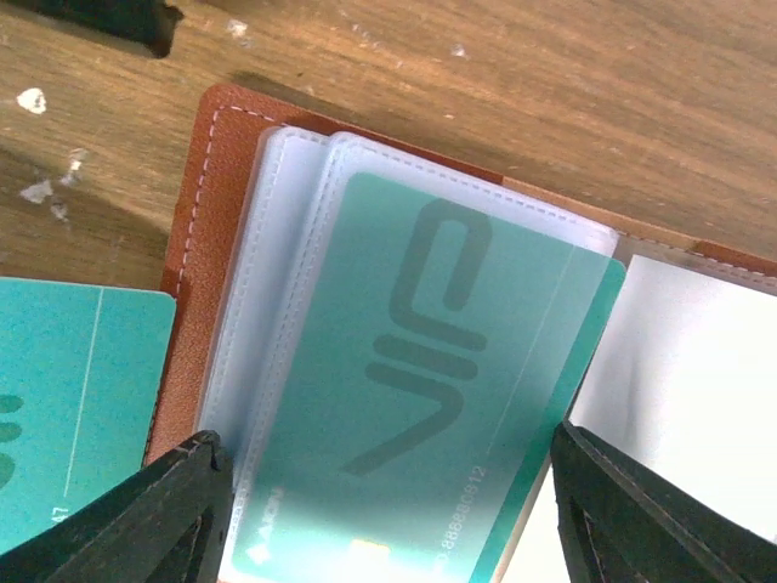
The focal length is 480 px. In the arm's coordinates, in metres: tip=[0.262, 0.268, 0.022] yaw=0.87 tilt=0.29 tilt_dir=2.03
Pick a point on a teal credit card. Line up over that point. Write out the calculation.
Teal credit card: pixel (454, 322)
Where the gripper would land: (392, 456)
Gap right in the image ≈ 0.011 m
Gap up in the image ≈ 0.029 m
Image right, in the arm's axes = (cos(yaw), sin(yaw)) = (cos(0.87), sin(0.87)) = (0.645, 0.764)
Image up, in the arm's axes = (-sin(yaw), cos(yaw)) = (-0.764, 0.645)
Move = gap right × image right + gap up × image up = 0.011 × (0.645, 0.764) + 0.029 × (-0.764, 0.645) = (-0.015, 0.027) m
Target = tip + move = (0.262, 0.268) + (-0.015, 0.027) = (0.247, 0.295) m
Distance to move = √((-0.015)² + 0.027²) = 0.031 m
Lined up before moving (within 0.02 m)? 0.031 ≥ 0.02, so no
